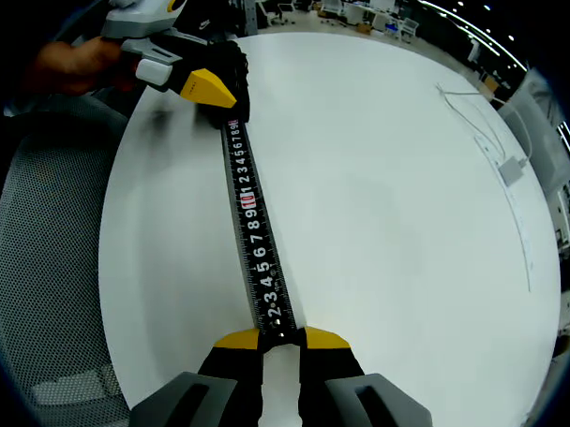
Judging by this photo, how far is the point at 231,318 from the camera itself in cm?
12.1

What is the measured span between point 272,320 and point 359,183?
5.13 inches

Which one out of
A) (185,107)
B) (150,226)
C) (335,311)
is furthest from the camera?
(185,107)

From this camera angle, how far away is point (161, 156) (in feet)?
0.590

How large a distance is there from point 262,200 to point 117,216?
6.20 inches

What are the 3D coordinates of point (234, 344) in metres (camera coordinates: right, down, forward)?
(-0.024, 0.061, 0.077)

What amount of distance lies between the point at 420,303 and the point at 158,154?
0.963 ft

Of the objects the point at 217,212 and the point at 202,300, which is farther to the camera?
the point at 217,212

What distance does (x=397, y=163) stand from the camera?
17.6 centimetres

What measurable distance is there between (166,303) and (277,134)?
181 millimetres

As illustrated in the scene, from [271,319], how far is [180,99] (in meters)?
0.296

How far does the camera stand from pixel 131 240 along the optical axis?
0.142 metres

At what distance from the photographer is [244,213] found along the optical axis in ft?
0.434

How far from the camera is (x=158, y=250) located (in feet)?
0.457

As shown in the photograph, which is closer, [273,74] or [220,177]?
[220,177]

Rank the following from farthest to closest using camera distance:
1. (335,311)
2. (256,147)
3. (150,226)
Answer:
(256,147) > (150,226) > (335,311)

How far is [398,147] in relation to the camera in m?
0.185

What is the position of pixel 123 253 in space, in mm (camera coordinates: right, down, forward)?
(-150, 33, 137)

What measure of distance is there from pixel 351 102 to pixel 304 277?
8.43 inches

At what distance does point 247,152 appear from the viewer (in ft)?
0.511

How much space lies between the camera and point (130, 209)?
0.155 meters

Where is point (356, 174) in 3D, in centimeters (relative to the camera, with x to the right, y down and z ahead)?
(6.4, -3.6, 16.8)

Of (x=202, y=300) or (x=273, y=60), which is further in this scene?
(x=273, y=60)
